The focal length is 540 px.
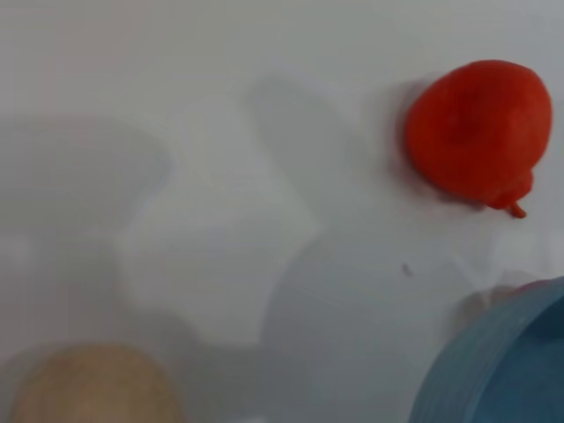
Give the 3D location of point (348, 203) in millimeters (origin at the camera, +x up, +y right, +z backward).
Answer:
(6, 40, -296)

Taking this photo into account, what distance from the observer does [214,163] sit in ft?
0.89

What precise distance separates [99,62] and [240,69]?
74 mm

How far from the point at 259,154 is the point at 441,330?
5.40 inches

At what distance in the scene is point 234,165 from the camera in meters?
0.28

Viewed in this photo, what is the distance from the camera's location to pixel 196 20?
0.29 meters

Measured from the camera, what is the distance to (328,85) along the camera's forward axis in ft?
1.04

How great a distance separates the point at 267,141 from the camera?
0.29 m

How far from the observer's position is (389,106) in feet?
1.09

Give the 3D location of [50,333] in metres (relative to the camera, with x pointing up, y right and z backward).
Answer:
(-0.048, -0.090, -0.217)

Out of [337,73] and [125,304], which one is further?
[337,73]

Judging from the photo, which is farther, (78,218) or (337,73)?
(337,73)

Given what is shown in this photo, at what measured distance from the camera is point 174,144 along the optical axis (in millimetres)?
264

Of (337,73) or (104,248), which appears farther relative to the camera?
(337,73)

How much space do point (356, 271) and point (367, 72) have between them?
128 mm

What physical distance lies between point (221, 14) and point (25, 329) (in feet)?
0.63

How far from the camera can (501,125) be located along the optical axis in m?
0.28

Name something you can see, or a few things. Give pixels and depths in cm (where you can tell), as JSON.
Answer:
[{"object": "blue bowl", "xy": [502, 361]}, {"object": "red toy fruit", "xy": [478, 131], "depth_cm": 29.1}]
